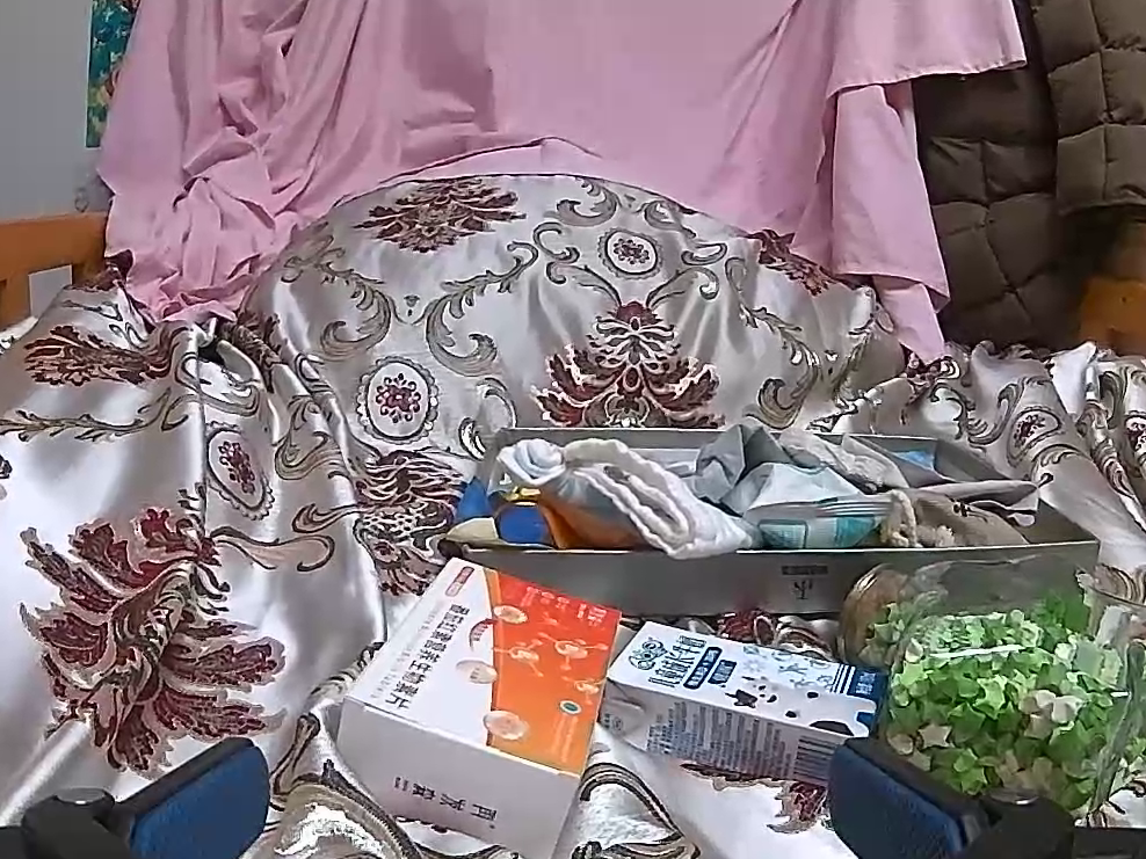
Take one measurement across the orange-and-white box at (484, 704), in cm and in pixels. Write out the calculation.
Actual size ≈ 7.6 cm
Edges: (371, 662), (589, 743)
Apparent size = √((589 − 371)² + (743 − 662)²) = 233 px
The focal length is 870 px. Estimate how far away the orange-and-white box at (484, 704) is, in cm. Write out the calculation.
Distance from the camera = focal length × actual size / apparent size = 870 × 7.6 / 233 = 28.4 cm
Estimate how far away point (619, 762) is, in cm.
31.9
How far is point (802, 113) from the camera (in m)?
1.052
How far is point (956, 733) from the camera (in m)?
0.311
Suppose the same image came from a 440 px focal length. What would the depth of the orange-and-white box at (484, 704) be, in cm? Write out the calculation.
Distance from the camera = focal length × actual size / apparent size = 440 × 7.6 / 233 = 14.4 cm
